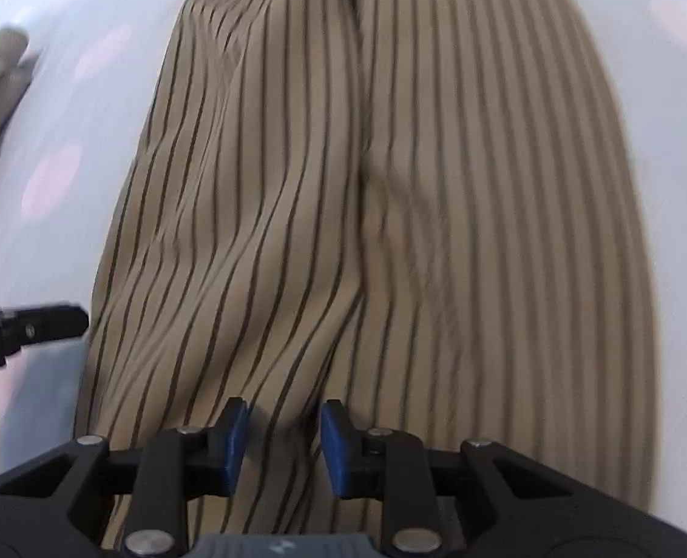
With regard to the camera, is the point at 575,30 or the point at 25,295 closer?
the point at 575,30

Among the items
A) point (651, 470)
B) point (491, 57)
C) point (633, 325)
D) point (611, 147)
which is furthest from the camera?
point (491, 57)

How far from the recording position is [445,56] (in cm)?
22.1

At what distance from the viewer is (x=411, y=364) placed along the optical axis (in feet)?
0.57

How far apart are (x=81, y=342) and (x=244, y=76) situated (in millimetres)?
175

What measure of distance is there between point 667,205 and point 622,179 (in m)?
0.03

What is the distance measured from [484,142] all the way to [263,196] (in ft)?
0.35

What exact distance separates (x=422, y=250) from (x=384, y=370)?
5.3 centimetres

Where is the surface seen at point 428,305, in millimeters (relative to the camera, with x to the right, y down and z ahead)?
(34, 10, 181)

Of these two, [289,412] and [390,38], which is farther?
[390,38]

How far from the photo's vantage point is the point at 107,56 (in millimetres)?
344

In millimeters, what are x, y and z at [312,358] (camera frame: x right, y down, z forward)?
(-11, 29, 163)

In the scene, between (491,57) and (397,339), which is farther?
(491,57)

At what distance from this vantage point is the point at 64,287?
0.833 ft

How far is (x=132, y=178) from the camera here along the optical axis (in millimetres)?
248

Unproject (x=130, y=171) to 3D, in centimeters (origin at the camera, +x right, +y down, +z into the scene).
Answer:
(-12.8, -6.8, 25.2)

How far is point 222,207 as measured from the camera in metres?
0.21

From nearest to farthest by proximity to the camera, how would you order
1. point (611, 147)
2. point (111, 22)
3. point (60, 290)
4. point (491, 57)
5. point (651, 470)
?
point (651, 470) → point (611, 147) → point (491, 57) → point (60, 290) → point (111, 22)

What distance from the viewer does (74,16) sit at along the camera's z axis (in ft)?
1.37

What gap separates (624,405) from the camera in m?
0.15

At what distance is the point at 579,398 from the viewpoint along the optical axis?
0.15m

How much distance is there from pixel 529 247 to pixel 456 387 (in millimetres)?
65

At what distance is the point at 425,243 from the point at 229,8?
25.2cm
